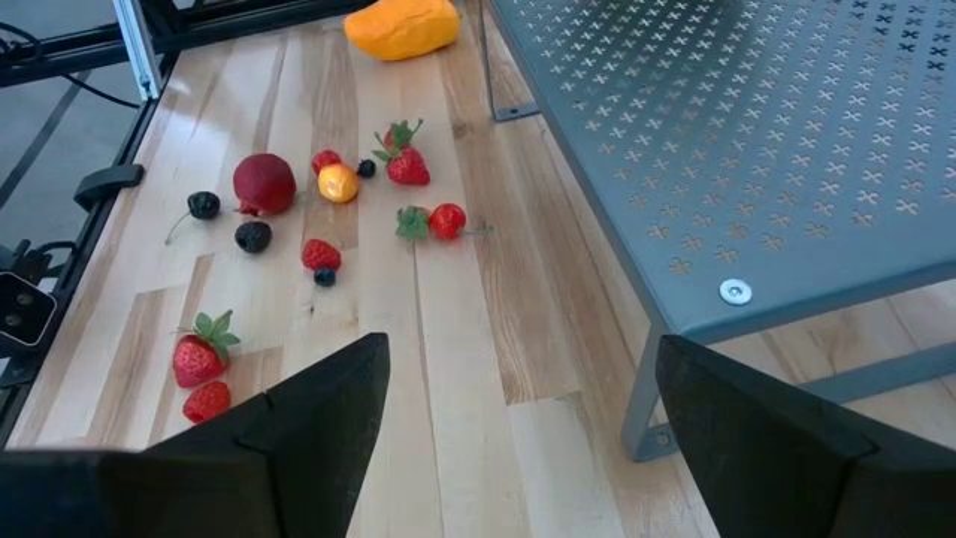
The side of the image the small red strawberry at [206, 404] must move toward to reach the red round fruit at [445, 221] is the right.
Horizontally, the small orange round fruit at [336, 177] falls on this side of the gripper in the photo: left
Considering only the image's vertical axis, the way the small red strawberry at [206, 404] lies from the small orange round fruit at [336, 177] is down.
